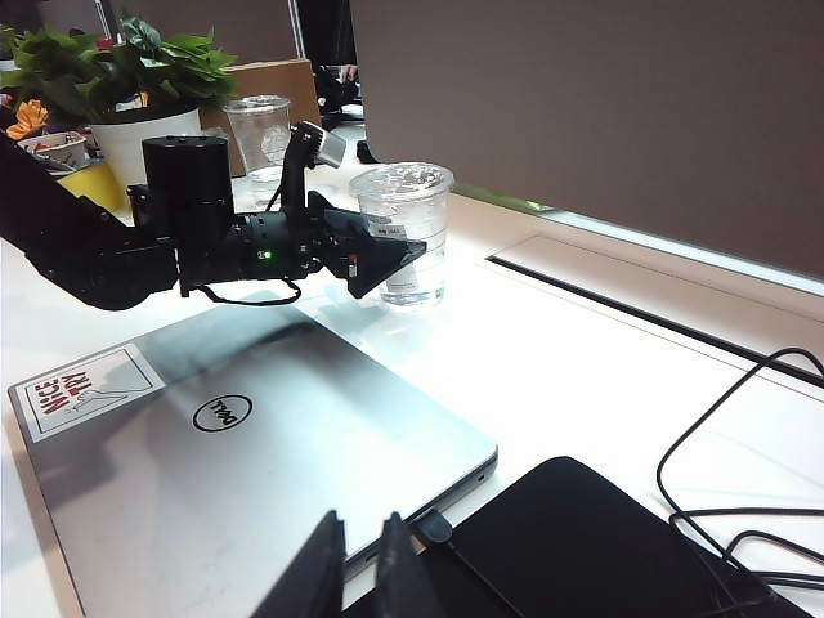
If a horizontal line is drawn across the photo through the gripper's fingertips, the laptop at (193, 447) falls above it.
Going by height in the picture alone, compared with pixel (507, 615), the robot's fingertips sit higher.
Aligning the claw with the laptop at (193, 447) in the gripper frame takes 0.143 m to the left and 0.198 m down.
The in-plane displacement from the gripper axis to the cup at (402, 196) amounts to 0.014 m to the left and 0.099 m down.
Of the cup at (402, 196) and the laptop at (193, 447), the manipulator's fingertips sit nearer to the laptop.
